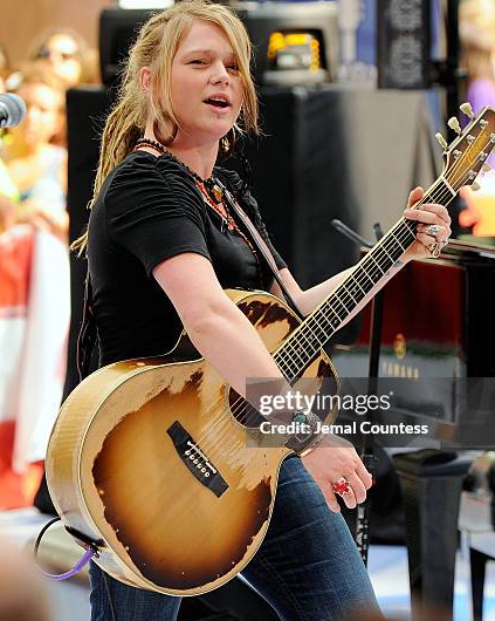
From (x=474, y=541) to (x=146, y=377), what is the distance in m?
3.31

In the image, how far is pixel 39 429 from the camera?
11.8 metres

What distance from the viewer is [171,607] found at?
16.5 ft

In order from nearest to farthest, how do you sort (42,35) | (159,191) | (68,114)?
(159,191)
(68,114)
(42,35)

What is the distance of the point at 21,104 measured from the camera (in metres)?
5.08

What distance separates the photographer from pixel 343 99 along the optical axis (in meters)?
9.91

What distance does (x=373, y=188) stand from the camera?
1012 centimetres

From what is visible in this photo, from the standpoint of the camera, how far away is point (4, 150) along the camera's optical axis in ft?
41.2

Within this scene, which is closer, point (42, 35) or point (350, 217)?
point (350, 217)

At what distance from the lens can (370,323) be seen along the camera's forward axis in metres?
7.67

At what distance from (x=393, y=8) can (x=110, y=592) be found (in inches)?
221

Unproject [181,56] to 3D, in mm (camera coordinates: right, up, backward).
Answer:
(-114, 442, -5107)

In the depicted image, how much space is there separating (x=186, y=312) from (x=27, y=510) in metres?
6.69

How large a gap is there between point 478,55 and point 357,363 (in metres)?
7.88

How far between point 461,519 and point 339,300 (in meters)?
2.29

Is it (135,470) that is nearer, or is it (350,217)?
(135,470)

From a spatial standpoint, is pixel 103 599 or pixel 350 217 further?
pixel 350 217

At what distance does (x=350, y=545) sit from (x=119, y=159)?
2.91 feet

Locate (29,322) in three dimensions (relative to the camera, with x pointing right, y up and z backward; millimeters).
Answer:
(-876, -49, -11807)

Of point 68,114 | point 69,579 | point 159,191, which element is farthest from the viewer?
point 68,114

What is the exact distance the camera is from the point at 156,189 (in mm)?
4847

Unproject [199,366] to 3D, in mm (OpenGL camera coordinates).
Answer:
(-82, -95, -4985)

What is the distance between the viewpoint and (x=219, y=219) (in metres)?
5.16
